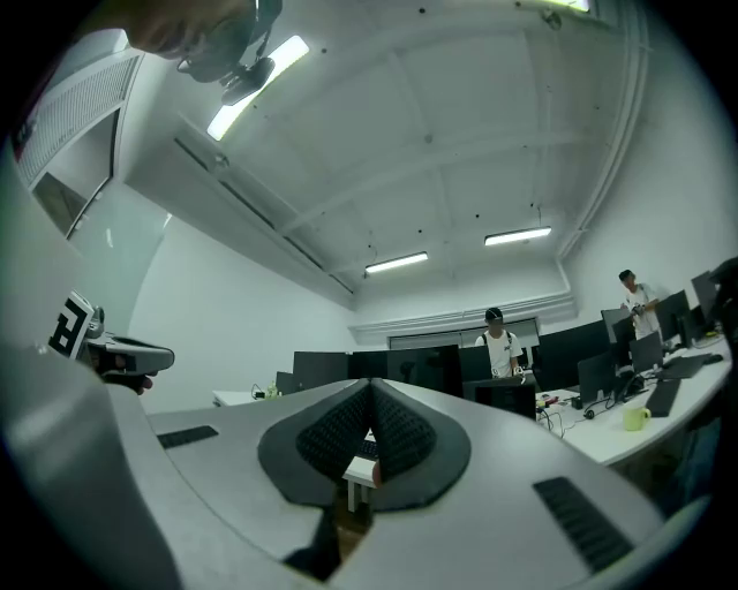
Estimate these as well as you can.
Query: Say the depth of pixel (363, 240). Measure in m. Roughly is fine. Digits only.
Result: 3.51
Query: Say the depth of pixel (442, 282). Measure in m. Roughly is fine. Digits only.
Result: 4.04
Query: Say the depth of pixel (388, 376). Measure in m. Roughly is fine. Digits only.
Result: 0.92
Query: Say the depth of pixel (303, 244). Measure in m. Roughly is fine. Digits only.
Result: 3.65
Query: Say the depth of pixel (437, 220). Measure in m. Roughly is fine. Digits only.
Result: 2.96
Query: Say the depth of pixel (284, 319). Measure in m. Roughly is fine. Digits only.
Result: 2.80
